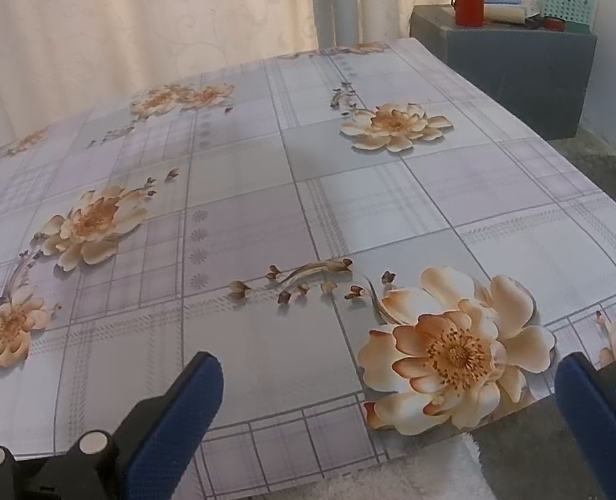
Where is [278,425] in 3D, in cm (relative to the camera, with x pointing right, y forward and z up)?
(-1.8, 19.7, -8.9)

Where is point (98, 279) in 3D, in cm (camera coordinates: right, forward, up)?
(-16.7, 29.4, -2.3)

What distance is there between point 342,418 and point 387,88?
38.8 centimetres

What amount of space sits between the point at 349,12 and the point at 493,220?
94.9cm

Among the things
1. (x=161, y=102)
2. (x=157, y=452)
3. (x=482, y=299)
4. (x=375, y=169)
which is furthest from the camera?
(x=161, y=102)

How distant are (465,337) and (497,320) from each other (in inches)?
0.91

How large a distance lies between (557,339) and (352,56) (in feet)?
1.610

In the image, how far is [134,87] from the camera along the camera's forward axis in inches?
41.38

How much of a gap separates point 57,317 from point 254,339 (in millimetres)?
168

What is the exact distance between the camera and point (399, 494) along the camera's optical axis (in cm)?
17.0

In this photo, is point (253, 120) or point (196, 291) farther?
point (253, 120)

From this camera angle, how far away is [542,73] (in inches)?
38.73

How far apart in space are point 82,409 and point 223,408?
9.9 cm

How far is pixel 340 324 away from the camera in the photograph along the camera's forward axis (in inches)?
9.23

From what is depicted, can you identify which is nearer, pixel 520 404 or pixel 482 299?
pixel 520 404

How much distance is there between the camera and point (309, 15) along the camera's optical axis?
1028 mm

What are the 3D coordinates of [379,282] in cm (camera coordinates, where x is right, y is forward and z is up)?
(4.4, 25.3, -2.0)

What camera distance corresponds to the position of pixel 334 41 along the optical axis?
3.492 feet

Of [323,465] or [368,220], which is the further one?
[368,220]

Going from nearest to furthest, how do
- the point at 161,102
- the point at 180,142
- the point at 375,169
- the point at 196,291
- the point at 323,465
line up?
1. the point at 323,465
2. the point at 196,291
3. the point at 375,169
4. the point at 180,142
5. the point at 161,102

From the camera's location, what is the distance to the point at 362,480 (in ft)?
0.575

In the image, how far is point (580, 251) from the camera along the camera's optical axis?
0.241 metres

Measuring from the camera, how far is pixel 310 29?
3.473ft
